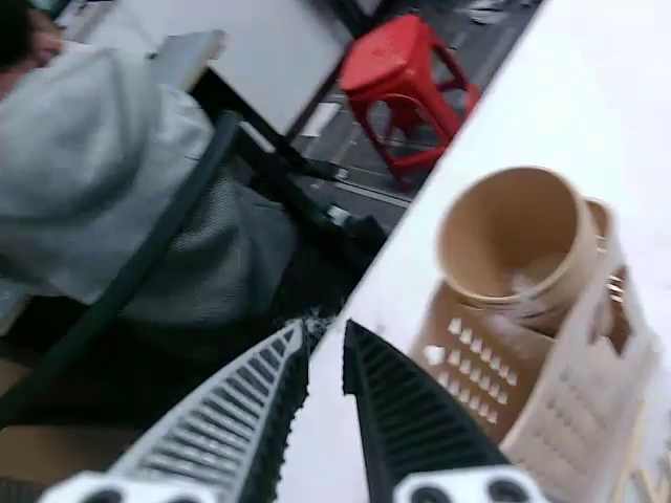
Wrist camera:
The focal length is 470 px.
Who's closer to the camera, the spot at pixel (x=331, y=290) or the spot at pixel (x=621, y=416)?
Answer: spot at pixel (x=621, y=416)
What's the distance from my viewpoint to the spot at pixel (x=467, y=242)? Report lengths in inches. No need to be exact.
Answer: 11
Is the distance from the camera to the spot at pixel (x=517, y=36) greater than the distance to the spot at pixel (x=316, y=264)? (yes/no)
Answer: Yes.
How far does the camera sit from the spot at pixel (x=11, y=363)? Report lengths in inches. No need to be exact.
Answer: 47
Depth to the spot at pixel (x=196, y=23), please. Report lengths in inches. No need to be exact.
Answer: 73
how far is the spot at pixel (x=467, y=242) from the spot at pixel (x=196, y=23) in real life
Report lengths in inches. No need to be exact.
Answer: 75
I want to know how far the spot at pixel (x=331, y=290) is from the spot at pixel (x=11, y=363). Report lengths in inches. No need to be exact.
Answer: 36
